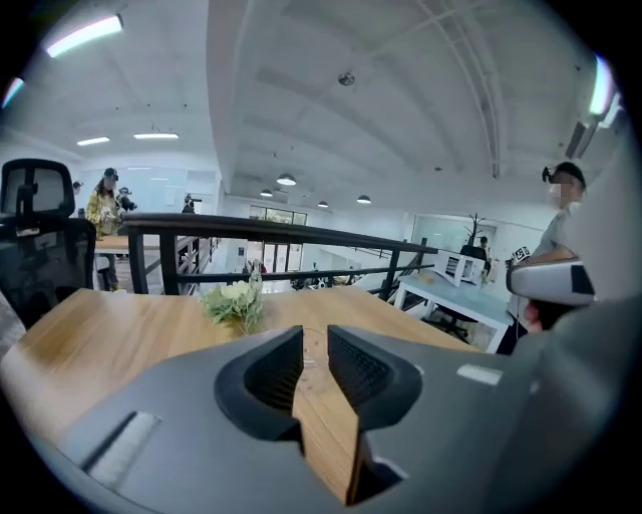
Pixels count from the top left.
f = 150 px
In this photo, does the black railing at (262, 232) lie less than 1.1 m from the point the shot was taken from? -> yes
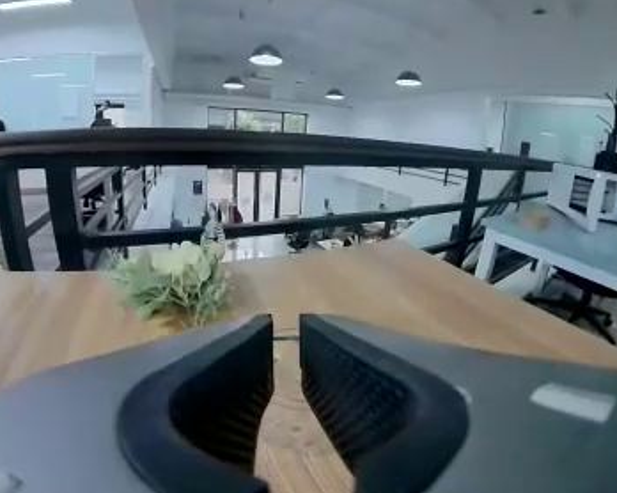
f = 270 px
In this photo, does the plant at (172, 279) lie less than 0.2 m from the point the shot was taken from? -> no
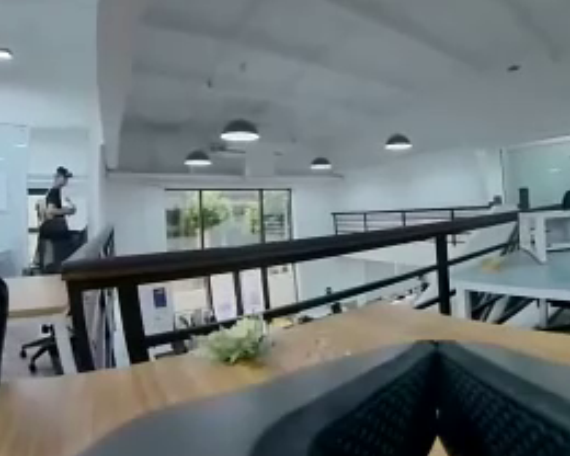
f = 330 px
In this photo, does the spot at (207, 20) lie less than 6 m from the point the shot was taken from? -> yes
